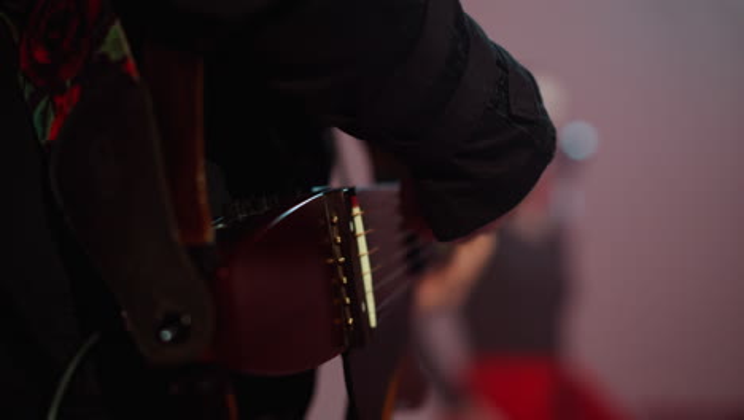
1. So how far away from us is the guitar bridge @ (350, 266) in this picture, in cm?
28.6 cm.
